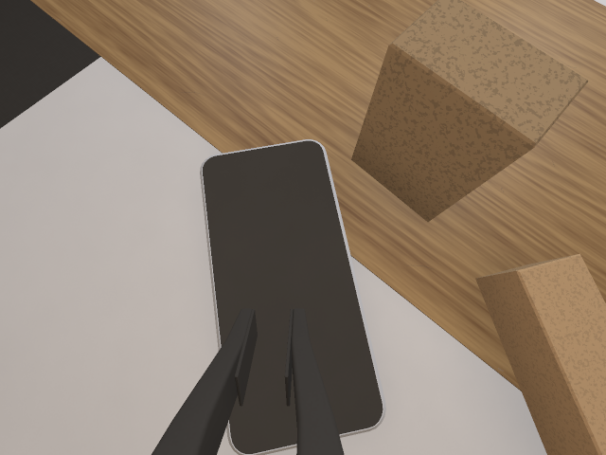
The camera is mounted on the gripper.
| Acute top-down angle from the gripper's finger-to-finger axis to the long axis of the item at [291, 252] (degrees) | 79 |
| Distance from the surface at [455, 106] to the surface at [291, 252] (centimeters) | 9.8 |
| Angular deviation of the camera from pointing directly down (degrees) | 16 |
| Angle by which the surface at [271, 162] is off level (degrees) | 0 |
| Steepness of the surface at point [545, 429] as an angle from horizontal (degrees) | 90 |
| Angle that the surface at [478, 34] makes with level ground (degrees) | 0 |
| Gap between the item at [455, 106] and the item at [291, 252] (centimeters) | 1.5 |
